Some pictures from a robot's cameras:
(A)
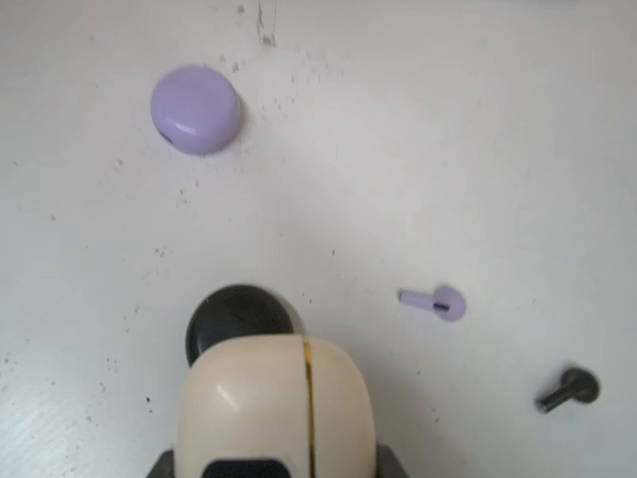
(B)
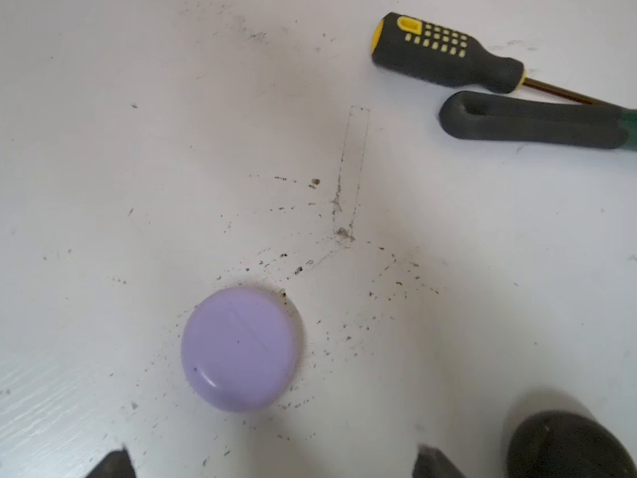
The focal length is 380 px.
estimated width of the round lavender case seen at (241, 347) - 5 cm.
